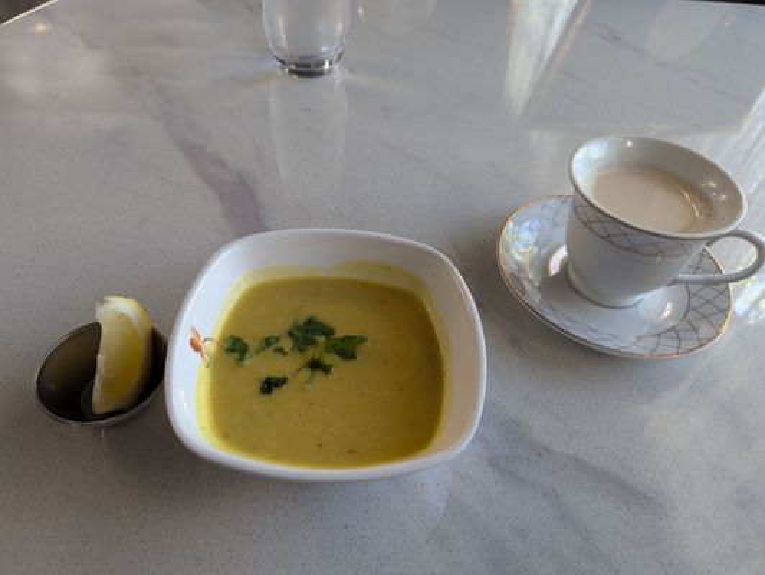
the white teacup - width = 9.5 centimeters
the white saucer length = 12.9 centimeters
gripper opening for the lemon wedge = 2.3 centimeters
